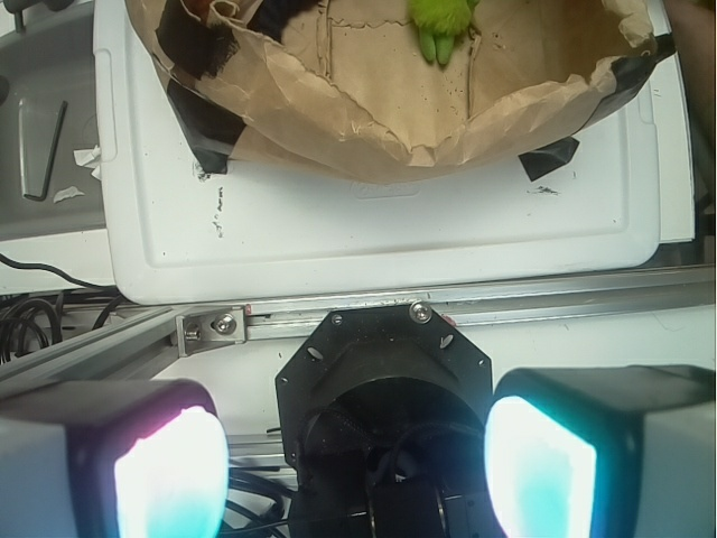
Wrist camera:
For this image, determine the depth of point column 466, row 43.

24.8 centimeters.

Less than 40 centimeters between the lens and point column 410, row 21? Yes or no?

Yes.

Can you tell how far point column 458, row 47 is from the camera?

24.9 centimeters.

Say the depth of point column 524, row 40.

24.1 centimeters.

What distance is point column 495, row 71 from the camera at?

24.7 centimeters.

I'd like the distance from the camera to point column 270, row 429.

28.9 centimeters.

